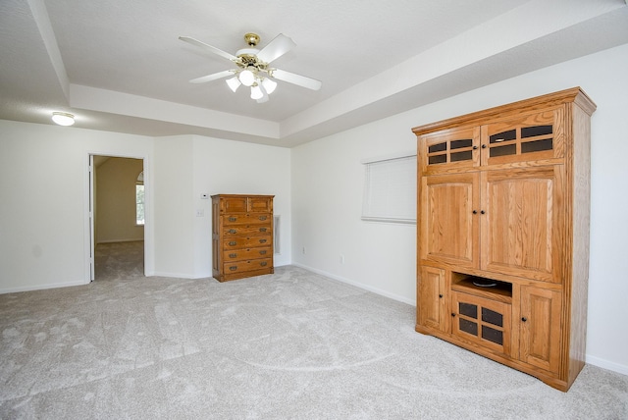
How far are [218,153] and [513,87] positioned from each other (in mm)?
4263

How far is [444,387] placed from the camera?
1.95 m

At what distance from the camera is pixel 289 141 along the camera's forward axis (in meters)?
5.32

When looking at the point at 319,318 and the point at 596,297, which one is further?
the point at 319,318

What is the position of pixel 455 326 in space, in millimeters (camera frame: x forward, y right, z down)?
(2506, 1219, 1000)

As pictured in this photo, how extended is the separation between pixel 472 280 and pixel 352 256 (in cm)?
198

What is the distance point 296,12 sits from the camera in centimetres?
215

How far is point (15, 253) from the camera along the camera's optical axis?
4.10 m

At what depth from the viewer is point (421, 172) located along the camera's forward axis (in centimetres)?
275

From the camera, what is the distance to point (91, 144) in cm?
450

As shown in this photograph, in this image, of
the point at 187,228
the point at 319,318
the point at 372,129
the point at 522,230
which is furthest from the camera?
the point at 187,228

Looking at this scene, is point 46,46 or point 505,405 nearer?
point 505,405

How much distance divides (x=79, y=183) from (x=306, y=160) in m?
3.61

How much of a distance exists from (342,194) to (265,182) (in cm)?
175

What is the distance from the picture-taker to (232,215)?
4680 millimetres

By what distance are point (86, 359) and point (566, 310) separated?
3.51 m

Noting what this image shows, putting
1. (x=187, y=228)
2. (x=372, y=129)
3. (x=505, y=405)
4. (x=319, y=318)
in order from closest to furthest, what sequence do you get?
(x=505, y=405) → (x=319, y=318) → (x=372, y=129) → (x=187, y=228)

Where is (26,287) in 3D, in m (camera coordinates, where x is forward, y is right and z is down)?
(4.16, -4.10, 1.10)

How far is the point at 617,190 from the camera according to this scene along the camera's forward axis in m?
2.13

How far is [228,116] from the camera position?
15.0 feet

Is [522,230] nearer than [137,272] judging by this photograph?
Yes

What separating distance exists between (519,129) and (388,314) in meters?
2.18

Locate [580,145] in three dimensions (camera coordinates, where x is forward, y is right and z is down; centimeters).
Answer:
(202, 185, -45)
